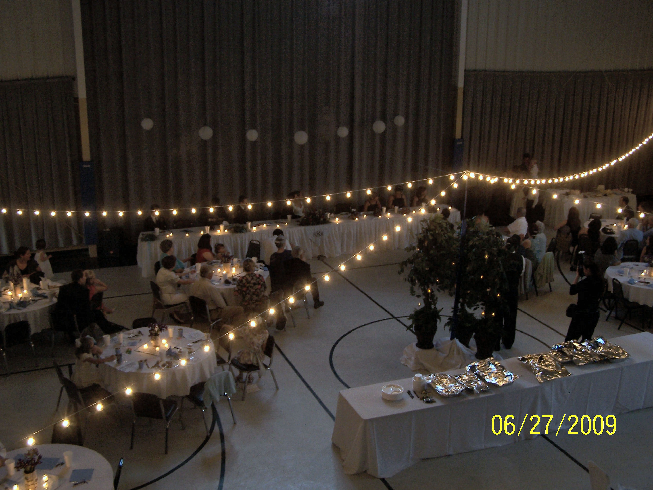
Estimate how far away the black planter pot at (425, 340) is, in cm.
655.5
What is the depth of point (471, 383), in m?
5.035
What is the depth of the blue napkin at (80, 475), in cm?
393.8
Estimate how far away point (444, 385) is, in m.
4.984
